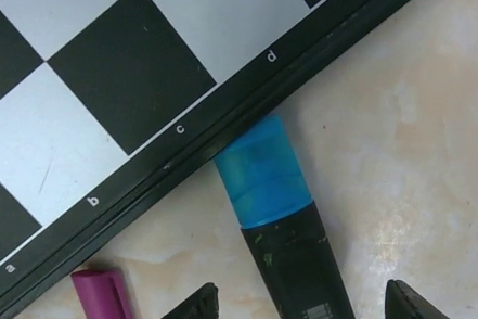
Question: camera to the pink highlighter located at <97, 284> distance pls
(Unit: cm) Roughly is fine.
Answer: 16 centimeters

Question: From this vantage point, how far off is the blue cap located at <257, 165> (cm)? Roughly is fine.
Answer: 15 centimeters

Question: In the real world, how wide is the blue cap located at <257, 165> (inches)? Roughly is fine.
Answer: 1 inch

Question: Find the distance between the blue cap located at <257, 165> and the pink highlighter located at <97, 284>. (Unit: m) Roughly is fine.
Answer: 0.07 meters

